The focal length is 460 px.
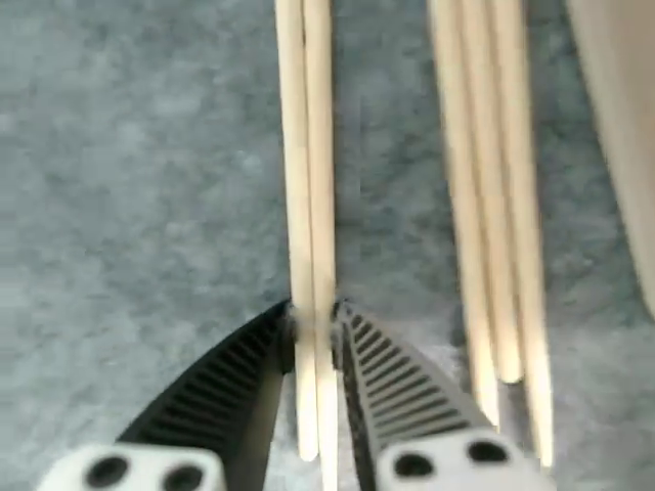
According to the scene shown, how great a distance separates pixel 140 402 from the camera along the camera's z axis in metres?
0.136

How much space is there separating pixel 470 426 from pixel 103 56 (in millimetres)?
107

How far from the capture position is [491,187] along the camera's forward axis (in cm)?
11.0

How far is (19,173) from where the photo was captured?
11.3 cm

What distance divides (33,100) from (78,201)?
2.5cm

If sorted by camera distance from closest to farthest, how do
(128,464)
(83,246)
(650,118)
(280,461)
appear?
(128,464) < (650,118) < (83,246) < (280,461)

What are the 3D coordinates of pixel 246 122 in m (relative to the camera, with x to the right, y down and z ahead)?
(-0.019, -0.028, 0.106)

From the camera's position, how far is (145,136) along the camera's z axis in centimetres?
10.8

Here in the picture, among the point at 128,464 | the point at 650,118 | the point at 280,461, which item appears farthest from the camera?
the point at 280,461

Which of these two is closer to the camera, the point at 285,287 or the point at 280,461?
the point at 285,287

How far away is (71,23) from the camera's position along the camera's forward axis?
0.100 m

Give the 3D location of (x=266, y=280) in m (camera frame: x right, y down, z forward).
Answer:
(-0.016, 0.009, 0.120)

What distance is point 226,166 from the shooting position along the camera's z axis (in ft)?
0.359

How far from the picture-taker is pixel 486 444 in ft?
0.250

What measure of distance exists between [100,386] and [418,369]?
0.311 feet

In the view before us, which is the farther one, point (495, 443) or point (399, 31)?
point (399, 31)

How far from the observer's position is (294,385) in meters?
0.130

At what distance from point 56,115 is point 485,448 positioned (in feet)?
0.374

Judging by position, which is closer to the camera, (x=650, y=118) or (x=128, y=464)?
(x=128, y=464)

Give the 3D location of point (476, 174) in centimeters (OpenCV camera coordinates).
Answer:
(3.5, -1.7, 11.0)

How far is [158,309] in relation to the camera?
125 millimetres

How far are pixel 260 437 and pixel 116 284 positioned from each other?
2.26 inches

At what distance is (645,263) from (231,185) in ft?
0.329
